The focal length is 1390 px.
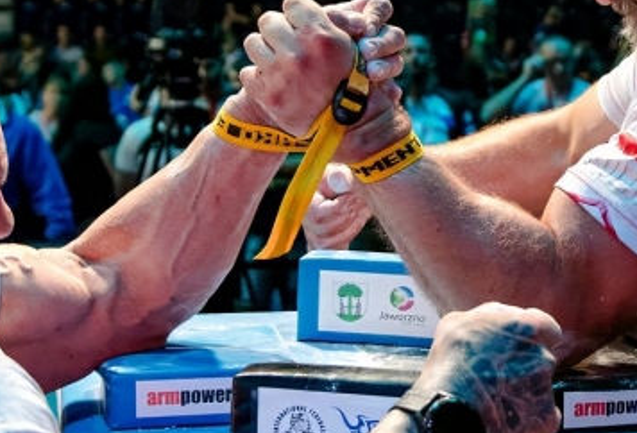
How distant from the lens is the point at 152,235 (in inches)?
78.3

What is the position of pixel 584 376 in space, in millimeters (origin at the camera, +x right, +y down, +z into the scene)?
(303, 182, 1579)

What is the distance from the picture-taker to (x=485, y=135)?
2.55 m

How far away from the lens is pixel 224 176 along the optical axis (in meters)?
1.97

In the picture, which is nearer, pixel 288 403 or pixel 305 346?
pixel 288 403

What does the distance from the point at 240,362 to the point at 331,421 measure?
0.41m

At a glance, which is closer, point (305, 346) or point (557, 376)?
point (557, 376)

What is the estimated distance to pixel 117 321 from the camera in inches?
75.5

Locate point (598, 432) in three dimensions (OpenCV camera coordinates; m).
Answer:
(0.32, 0.24, 1.57)

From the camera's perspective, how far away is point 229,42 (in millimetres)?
9674

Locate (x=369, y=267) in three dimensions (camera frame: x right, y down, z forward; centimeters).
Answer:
(7, 7, 188)

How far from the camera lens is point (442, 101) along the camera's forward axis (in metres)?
7.22

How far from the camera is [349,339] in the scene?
1.91 meters

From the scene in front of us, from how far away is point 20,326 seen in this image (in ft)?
5.91

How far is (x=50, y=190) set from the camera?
571cm

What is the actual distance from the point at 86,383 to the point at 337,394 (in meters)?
0.55

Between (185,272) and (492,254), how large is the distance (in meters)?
0.49

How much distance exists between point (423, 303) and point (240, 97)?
0.38 metres

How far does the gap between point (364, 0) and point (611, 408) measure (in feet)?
2.08

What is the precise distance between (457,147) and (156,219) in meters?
0.73
